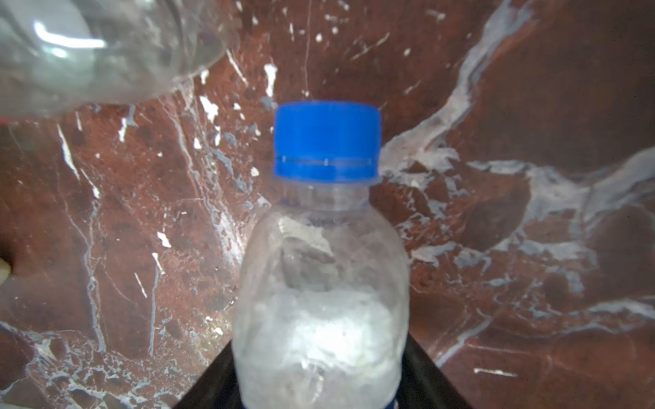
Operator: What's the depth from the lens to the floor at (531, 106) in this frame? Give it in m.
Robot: 0.07
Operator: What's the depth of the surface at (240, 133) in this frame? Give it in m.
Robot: 0.09
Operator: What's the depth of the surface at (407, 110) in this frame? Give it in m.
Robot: 0.08
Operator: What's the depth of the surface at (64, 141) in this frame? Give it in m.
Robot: 0.11
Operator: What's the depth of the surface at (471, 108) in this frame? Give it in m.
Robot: 0.08
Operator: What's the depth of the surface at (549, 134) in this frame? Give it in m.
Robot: 0.08
